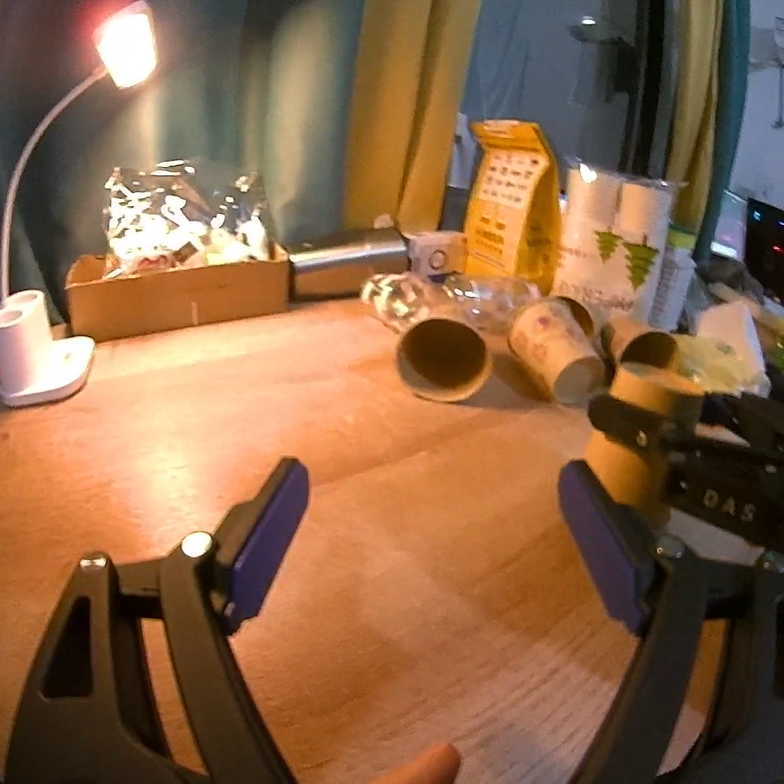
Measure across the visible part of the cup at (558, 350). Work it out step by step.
Physical span ≈ 6.2 cm
Edges: (527, 370), (585, 334)
Apparent span = √((585 - 527)² + (370 - 334)²) = 68 px
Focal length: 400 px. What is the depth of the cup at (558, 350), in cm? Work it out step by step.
Depth = focal length × physical span / apparent span = 400 × 6.2 / 68 = 36.5 cm
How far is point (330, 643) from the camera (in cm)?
13.8
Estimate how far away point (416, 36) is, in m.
0.381
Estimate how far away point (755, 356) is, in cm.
33.0
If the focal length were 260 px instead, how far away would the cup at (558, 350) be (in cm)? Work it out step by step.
Depth = focal length × physical span / apparent span = 260 × 6.2 / 68 = 23.7 cm
